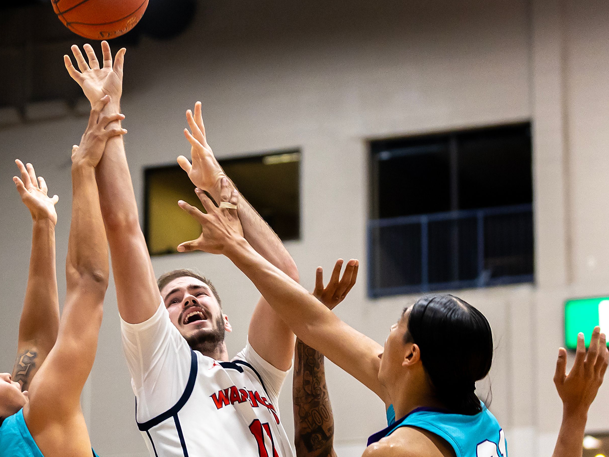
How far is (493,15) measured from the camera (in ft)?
50.2

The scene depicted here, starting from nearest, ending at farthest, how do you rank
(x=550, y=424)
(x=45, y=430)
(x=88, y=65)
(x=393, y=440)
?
(x=393, y=440)
(x=45, y=430)
(x=88, y=65)
(x=550, y=424)

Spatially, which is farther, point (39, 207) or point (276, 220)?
point (276, 220)

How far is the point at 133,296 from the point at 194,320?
565 millimetres

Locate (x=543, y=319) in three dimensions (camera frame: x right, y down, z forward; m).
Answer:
(3.00, 1.14, 14.18)

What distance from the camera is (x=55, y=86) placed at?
55.7 ft

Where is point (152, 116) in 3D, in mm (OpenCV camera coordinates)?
(-2261, -1669, 16472)

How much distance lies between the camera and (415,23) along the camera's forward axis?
616 inches

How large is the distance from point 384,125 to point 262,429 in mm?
11503

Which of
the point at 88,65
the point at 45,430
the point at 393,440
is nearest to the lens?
the point at 393,440

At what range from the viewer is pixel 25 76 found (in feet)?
55.9

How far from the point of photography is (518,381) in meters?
14.1

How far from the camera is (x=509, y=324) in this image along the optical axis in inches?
562

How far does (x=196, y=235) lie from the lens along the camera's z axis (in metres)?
16.0

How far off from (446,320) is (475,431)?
33cm

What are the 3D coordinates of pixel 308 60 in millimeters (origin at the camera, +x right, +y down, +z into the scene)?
(61, -2405, 16045)

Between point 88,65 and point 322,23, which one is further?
point 322,23

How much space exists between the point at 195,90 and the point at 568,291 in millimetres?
6110

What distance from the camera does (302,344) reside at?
187 inches

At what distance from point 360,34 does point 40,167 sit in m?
5.13

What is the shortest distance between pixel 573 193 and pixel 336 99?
3.52m

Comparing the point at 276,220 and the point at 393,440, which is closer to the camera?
the point at 393,440

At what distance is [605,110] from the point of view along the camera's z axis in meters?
14.6
